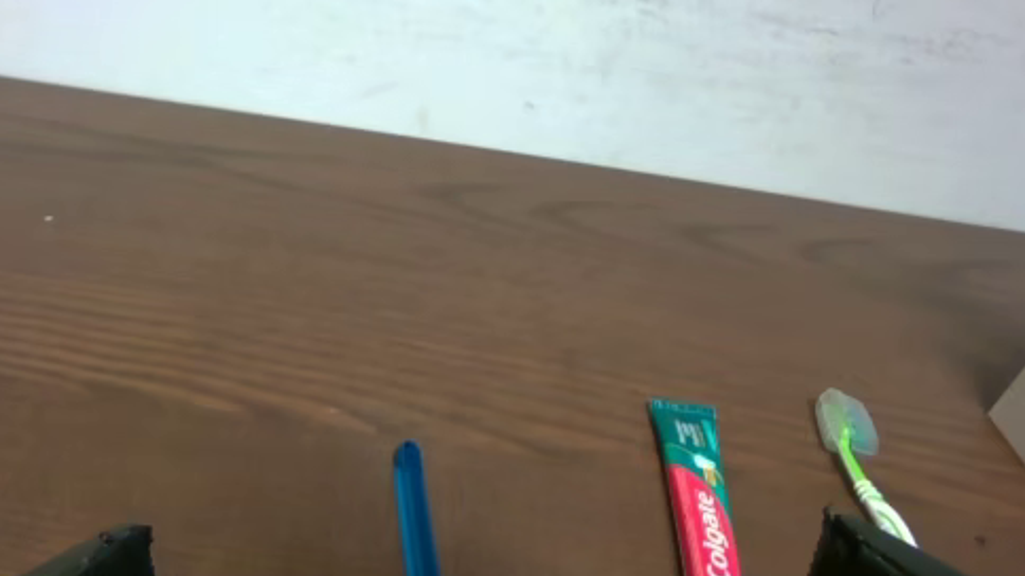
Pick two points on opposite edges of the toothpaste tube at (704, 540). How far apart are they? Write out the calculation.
Real size: about 2.2 cm
Edge pixels: (680, 545), (732, 535)
Apparent size = sqrt((732 - 680)^2 + (545 - 535)^2) = 53 px
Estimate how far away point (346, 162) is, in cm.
54.2
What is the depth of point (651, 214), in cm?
54.0
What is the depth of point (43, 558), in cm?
25.0
